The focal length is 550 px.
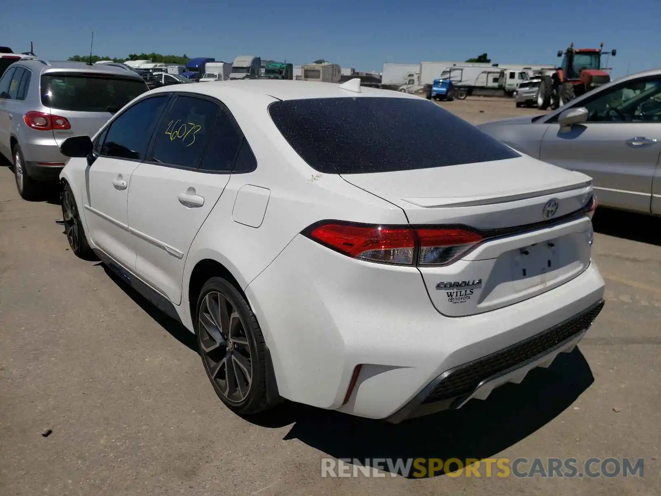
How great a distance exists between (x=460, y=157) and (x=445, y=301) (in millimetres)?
925

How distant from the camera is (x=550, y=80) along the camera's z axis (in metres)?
28.3

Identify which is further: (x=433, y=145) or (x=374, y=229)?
(x=433, y=145)

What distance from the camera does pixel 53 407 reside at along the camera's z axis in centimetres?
288

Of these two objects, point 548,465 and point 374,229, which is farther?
point 548,465

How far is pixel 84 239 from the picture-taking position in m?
4.88

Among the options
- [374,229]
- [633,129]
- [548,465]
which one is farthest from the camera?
[633,129]

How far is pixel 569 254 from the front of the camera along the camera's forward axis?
2.59 m

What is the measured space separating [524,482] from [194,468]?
1448 mm

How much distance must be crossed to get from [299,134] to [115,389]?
1734 millimetres

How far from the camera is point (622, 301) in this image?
14.0ft

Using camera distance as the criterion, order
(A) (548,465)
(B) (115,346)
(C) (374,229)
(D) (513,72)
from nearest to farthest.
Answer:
(C) (374,229), (A) (548,465), (B) (115,346), (D) (513,72)

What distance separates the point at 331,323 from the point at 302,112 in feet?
3.95

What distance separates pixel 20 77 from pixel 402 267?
730 centimetres

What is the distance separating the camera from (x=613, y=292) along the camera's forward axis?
4.47 meters

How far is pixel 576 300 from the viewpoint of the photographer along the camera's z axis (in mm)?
2551

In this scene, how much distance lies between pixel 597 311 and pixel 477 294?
1.00m

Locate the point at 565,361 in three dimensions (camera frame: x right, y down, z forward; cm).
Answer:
(144, 69, 339)

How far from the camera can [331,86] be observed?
11.1ft

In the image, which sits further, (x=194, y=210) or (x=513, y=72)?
(x=513, y=72)

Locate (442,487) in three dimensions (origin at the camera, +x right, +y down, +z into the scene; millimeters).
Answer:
(479, 1027, 2379)

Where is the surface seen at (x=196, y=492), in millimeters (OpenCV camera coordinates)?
(-563, 1026, 2330)

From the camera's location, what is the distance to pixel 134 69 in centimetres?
3612
